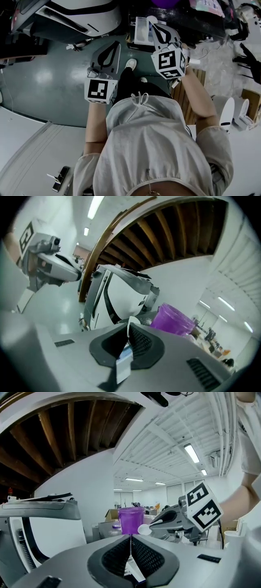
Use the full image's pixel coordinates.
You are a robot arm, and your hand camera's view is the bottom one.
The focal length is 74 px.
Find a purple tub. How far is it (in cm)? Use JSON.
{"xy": [131, 519], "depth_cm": 37.4}
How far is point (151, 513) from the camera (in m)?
4.504
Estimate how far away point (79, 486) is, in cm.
136.9
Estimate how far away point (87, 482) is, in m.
1.468
